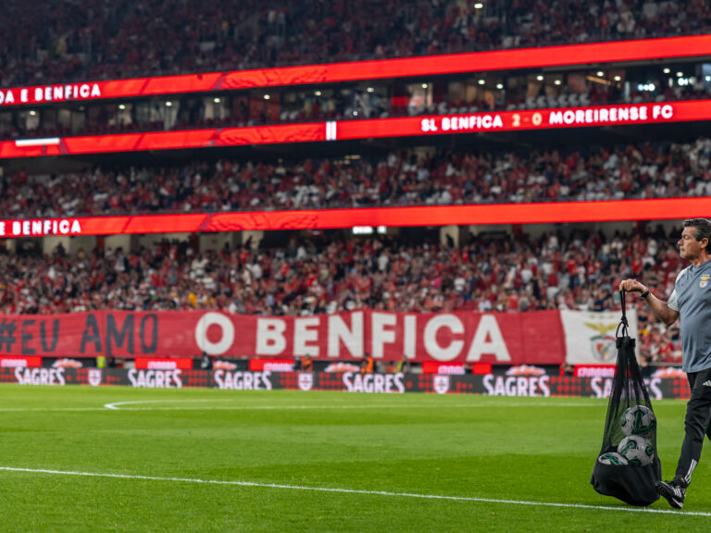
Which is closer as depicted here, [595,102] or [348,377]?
[348,377]

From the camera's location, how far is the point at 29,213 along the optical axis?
61250 mm

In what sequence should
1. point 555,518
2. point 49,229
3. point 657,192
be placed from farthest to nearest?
point 49,229, point 657,192, point 555,518

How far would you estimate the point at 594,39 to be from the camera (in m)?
52.3

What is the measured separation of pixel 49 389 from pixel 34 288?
20.1m

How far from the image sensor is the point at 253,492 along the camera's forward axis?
1092 centimetres

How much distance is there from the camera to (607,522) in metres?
9.06

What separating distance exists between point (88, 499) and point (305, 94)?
51.6 m

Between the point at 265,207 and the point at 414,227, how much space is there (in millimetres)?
7150

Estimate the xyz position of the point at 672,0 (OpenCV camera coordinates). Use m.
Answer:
(13.98, -11.73, 54.16)

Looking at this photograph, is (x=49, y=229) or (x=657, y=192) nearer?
(x=657, y=192)

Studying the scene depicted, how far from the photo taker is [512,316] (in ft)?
131

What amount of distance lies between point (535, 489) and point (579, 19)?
45.4 m

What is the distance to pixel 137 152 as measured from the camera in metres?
62.3

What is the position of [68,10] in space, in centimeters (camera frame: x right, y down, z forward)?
(-1609, -1437, 6900)

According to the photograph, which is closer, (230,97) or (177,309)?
(177,309)

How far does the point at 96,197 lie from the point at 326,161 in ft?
39.1

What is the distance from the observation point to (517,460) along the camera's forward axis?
15.0m

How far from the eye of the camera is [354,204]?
54875 mm

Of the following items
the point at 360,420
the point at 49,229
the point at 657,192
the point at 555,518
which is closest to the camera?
the point at 555,518

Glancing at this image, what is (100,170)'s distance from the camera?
6456cm

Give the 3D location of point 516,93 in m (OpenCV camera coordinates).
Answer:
(7.42, -7.98, 56.78)

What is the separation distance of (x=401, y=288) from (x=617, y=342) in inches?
1593
